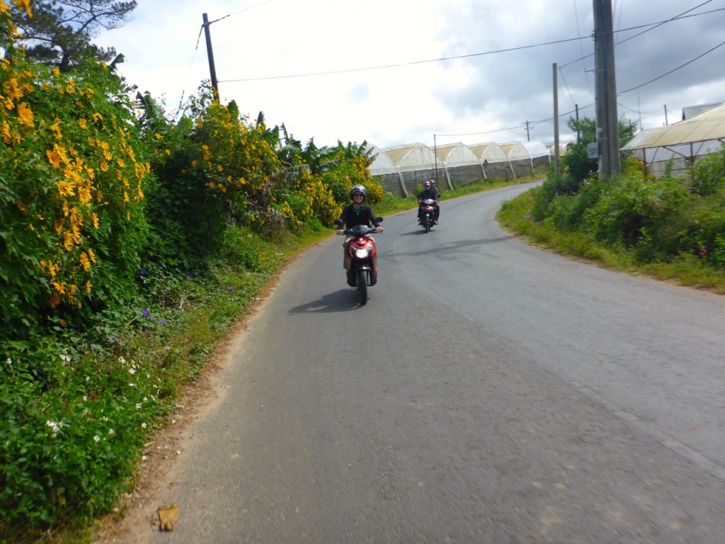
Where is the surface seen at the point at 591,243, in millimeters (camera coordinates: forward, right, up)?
(13453, 4981, 624)

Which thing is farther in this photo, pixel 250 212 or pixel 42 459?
pixel 250 212

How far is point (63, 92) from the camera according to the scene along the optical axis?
25.2 feet

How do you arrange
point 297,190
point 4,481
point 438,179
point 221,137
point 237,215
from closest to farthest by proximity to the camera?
point 4,481 → point 221,137 → point 237,215 → point 297,190 → point 438,179

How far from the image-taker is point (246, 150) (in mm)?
12617

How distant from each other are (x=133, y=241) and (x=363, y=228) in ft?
11.9

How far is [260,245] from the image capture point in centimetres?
1767

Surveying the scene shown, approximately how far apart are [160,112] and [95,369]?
1017 centimetres

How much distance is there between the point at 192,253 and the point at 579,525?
9.82 meters

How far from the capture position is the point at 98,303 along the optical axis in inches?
293

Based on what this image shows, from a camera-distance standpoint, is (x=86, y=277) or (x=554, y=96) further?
(x=554, y=96)

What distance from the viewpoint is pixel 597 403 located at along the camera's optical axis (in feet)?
15.9

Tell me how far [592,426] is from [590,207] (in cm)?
1181

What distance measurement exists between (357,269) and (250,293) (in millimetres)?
2813

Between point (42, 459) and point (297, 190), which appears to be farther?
point (297, 190)

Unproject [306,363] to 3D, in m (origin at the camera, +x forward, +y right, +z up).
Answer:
(6.82, -0.62, -1.01)

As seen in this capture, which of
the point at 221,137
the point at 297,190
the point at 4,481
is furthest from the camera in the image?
the point at 297,190

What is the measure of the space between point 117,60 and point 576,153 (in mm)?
16400

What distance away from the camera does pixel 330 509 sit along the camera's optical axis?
12.1 ft

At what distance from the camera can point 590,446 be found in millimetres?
4105

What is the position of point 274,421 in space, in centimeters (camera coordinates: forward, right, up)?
(520, -74, -126)

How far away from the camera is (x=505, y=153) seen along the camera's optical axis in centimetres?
6431

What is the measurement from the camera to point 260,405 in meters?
5.65
